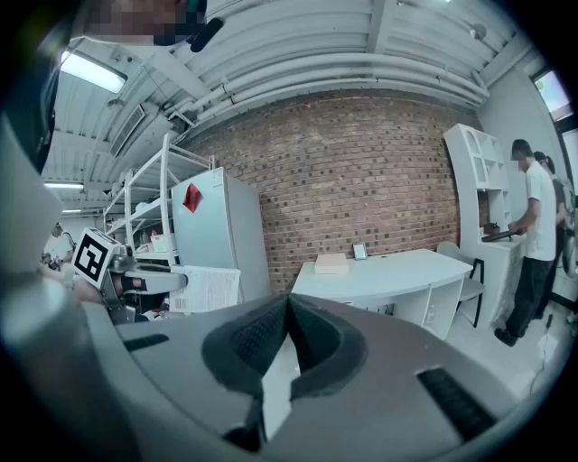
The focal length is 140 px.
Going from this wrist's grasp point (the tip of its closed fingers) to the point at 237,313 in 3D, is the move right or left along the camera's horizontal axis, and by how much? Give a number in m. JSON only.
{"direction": "left", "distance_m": 0.024}

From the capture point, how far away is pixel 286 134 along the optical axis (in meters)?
1.209

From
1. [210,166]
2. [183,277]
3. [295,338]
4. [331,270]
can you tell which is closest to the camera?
[295,338]

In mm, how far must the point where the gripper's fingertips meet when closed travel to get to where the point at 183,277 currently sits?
203

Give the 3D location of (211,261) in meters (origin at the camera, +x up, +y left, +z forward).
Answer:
(-0.198, 0.482, 0.777)

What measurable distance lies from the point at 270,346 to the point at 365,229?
1.282m

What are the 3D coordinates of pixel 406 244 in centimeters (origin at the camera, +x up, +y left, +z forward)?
(-14.0, -112.2, 107.0)

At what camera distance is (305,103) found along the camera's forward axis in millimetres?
1137

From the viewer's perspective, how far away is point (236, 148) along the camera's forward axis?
1330mm

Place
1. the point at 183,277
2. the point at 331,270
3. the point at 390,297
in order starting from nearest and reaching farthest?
the point at 183,277 → the point at 331,270 → the point at 390,297

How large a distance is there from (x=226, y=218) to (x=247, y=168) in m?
0.828

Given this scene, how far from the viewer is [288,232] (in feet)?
4.247

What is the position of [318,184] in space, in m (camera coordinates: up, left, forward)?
(0.410, -0.264, 1.199)

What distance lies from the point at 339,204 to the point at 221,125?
5.464 feet

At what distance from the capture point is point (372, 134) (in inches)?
41.07

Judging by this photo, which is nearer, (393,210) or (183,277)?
(183,277)

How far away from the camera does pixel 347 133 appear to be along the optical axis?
1.094 m

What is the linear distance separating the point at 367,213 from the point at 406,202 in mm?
425

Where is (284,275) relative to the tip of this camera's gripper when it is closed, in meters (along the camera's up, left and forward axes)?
(-0.414, 0.046, 1.235)

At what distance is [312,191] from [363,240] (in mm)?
649

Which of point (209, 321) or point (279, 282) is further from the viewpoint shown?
point (279, 282)

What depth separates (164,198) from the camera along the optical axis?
30.43 inches

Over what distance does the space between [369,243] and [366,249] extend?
0.220 feet

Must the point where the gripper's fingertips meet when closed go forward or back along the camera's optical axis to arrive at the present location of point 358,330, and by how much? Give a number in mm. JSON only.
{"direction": "back", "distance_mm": 52}

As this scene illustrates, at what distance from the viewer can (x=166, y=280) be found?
17.3 cm

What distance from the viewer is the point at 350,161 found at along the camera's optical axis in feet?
3.666

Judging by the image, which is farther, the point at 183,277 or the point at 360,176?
the point at 360,176
